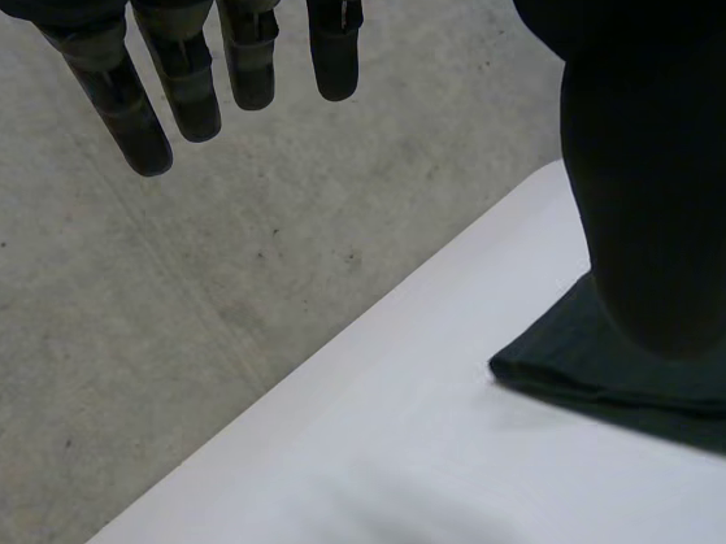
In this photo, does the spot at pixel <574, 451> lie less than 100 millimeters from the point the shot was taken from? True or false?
false
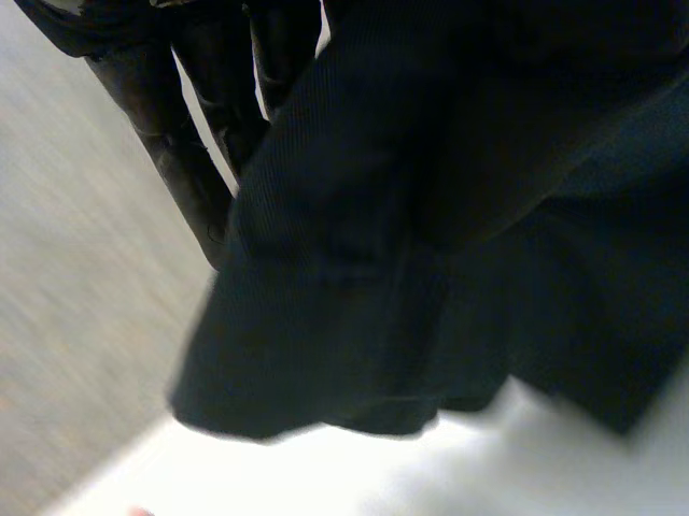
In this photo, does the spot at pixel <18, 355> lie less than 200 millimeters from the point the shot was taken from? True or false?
false
